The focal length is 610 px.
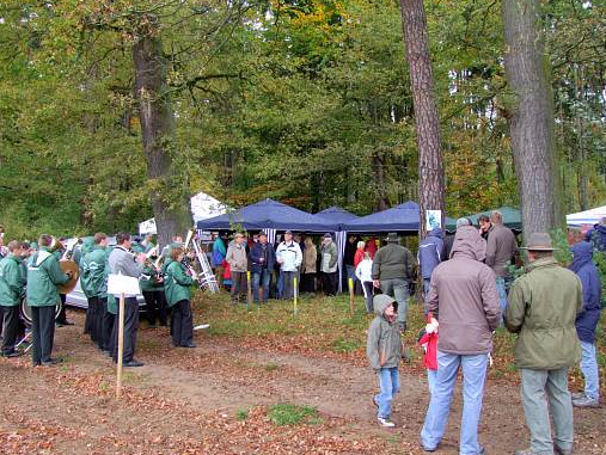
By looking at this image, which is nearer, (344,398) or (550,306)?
(550,306)

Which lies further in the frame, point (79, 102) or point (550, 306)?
point (79, 102)

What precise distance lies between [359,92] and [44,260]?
14512 mm

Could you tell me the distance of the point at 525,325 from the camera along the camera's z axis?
16.1 feet

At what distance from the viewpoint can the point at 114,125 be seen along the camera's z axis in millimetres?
17780

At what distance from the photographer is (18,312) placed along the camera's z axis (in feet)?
31.6

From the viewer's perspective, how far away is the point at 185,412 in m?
6.51

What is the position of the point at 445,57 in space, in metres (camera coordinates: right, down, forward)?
(4.67, -5.56, 19.85)

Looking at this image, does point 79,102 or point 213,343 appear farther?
point 79,102

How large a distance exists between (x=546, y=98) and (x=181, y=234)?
8.16 metres

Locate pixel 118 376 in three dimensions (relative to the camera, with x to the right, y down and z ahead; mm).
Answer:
(-2125, 1727, 7057)

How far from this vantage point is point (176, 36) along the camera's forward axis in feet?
39.4

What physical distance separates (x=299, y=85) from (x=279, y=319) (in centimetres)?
761

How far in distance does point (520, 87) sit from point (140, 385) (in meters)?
7.05

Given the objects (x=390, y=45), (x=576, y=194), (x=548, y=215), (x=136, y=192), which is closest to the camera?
(x=548, y=215)

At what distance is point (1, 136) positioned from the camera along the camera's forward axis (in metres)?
26.2

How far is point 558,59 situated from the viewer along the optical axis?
10.0 m

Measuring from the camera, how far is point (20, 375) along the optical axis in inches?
330

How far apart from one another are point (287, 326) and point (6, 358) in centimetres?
474

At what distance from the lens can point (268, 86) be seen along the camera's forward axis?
14094 mm

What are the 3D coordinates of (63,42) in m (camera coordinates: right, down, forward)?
(-4.26, -3.30, 10.98)

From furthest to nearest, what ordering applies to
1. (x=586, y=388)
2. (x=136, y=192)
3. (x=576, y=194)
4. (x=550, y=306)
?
1. (x=576, y=194)
2. (x=136, y=192)
3. (x=586, y=388)
4. (x=550, y=306)

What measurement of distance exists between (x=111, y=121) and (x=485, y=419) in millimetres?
13983
